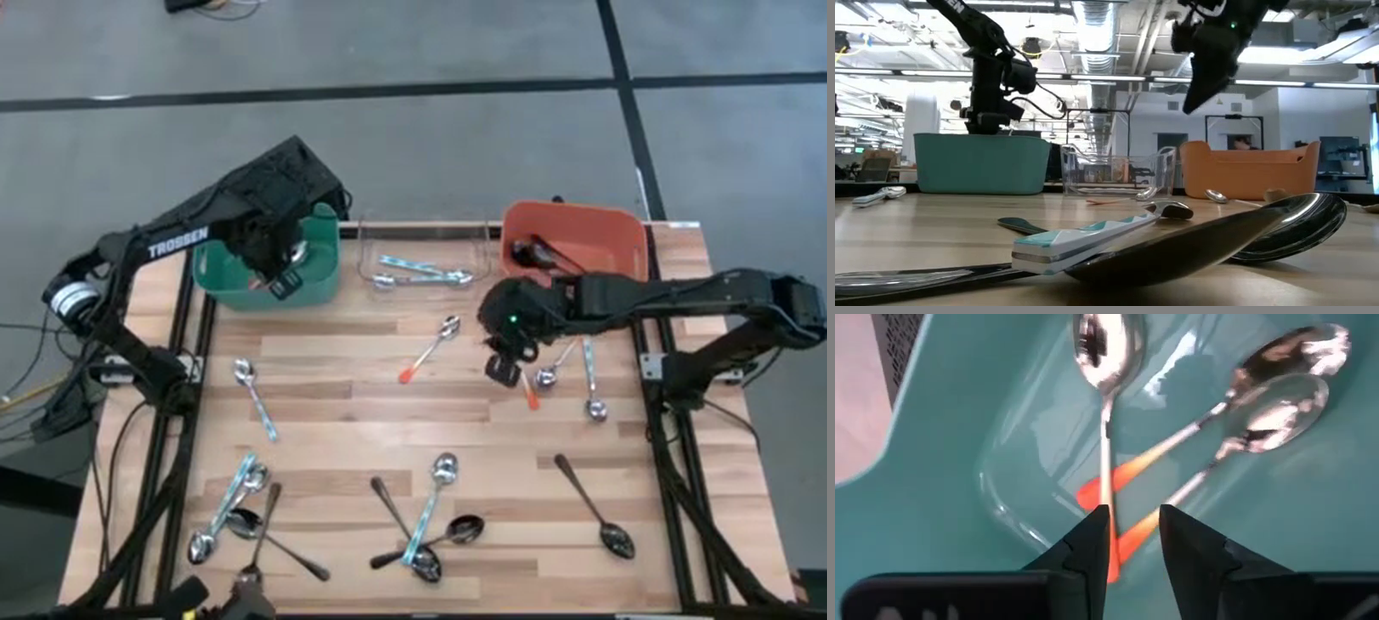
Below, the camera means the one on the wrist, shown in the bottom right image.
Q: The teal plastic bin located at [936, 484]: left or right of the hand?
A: left
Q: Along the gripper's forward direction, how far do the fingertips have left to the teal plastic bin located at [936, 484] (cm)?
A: 6.1cm
